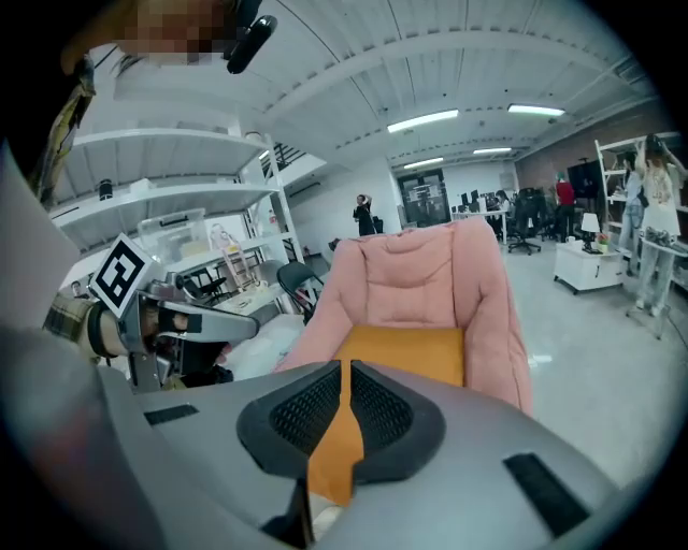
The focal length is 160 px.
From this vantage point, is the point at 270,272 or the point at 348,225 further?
the point at 348,225

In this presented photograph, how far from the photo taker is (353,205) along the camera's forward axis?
4.520 meters

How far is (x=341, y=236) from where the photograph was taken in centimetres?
496.8

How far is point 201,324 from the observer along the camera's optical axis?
12.8 centimetres

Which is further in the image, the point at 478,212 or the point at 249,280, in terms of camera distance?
the point at 478,212

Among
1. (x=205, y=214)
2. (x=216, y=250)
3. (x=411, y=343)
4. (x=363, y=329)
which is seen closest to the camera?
(x=411, y=343)

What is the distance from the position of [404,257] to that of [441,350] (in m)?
0.362

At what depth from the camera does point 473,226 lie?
1.513 ft

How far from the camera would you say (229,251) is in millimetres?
851

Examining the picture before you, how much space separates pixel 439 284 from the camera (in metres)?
0.539

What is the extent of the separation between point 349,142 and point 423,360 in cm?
413.0

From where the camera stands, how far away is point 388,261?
637 millimetres

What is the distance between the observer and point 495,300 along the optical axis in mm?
328

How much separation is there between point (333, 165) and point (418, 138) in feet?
7.488

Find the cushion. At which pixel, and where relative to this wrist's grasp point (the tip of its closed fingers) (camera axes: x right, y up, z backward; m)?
(414,353), offset (0.190, -0.140, -0.276)

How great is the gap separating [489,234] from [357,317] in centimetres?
56.1

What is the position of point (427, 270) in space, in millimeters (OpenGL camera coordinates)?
(307, 37, -561)

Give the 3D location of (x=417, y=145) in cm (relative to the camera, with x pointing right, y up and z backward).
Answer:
(201.3, 370.3, -346.4)
